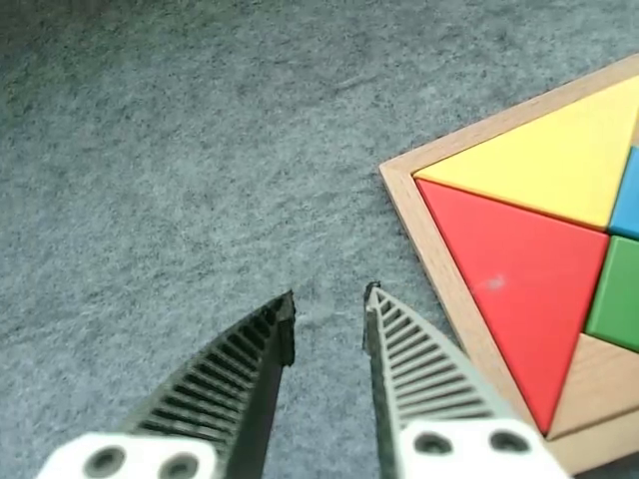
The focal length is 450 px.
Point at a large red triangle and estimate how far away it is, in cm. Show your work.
Location: (529, 264)
Endpoints: (478, 307), (607, 242)
Size in the image = sqrt((607 - 478)**2 + (307 - 242)**2) = 144 px
True size ~ 4.7 cm
Distance = focal length * true size / size in the image = 450 * 4.7 / 144 = 14.7 cm
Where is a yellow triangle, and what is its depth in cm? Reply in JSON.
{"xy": [557, 165], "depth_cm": 16.4}
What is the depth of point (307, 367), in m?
0.17
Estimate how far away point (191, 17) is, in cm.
26.1
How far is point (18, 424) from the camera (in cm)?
19.0
